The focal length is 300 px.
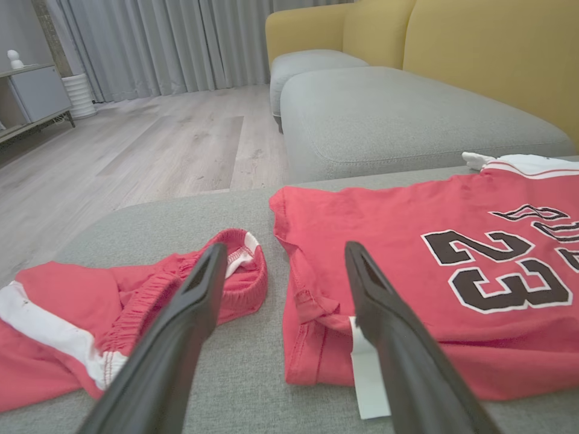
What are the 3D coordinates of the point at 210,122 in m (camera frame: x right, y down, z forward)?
(-0.585, -0.702, 2.195)

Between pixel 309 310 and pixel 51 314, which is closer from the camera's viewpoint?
pixel 309 310

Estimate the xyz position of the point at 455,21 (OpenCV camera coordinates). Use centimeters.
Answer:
(57.8, -68.2, 102.7)

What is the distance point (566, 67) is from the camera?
0.640 m

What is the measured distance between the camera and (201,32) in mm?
3157

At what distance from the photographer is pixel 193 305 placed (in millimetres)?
75

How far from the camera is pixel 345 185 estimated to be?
40.3 cm

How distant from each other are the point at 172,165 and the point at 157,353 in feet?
5.262

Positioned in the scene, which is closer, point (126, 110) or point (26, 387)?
point (26, 387)

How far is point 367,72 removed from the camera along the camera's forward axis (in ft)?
4.028

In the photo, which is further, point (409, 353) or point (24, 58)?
point (24, 58)

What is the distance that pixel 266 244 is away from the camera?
289mm

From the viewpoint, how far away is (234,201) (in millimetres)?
397

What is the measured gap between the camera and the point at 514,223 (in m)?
0.268

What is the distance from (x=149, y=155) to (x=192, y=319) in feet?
6.077

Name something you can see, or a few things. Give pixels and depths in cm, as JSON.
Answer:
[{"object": "jersey", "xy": [383, 211], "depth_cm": 31.1}]

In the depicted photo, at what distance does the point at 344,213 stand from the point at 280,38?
2808mm

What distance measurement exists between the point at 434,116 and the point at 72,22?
3897 mm
